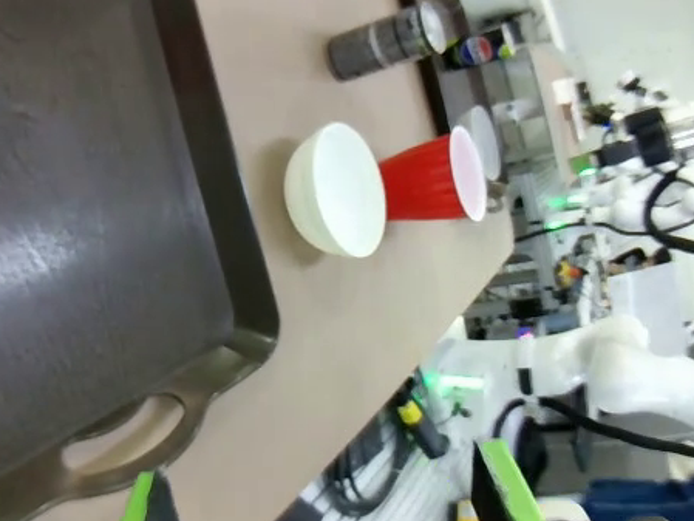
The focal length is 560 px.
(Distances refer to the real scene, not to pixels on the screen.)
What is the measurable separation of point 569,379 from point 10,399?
0.860 m

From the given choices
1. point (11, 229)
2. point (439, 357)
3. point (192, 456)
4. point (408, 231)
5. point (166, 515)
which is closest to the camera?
point (166, 515)

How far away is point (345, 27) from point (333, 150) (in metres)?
0.224

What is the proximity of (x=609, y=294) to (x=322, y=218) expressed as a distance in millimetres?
2832

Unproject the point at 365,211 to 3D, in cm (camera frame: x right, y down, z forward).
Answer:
(1.6, -4.3, 48.3)

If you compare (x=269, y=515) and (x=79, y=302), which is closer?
(x=79, y=302)

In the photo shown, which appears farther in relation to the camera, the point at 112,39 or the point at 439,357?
the point at 439,357

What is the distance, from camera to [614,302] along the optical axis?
2823 mm

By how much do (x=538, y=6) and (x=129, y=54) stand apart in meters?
3.348

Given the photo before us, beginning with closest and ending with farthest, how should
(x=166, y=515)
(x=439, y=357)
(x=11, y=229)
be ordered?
(x=166, y=515)
(x=11, y=229)
(x=439, y=357)

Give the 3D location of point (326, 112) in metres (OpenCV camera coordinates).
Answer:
(-0.018, -0.143, 0.530)

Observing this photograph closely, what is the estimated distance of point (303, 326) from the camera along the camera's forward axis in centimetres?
47.2

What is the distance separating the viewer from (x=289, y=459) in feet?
1.436

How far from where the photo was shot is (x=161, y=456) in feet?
0.914

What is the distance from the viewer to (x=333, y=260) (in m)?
0.518

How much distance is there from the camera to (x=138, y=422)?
31.1cm

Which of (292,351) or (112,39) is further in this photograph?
(292,351)

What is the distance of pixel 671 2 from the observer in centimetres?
340.6

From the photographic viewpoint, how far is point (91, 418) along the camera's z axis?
0.286 metres

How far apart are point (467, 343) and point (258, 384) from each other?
671 mm

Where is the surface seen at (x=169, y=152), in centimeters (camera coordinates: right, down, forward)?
(-11.8, -7.3, 35.7)

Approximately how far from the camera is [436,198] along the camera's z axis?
52.8cm

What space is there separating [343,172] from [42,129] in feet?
0.819
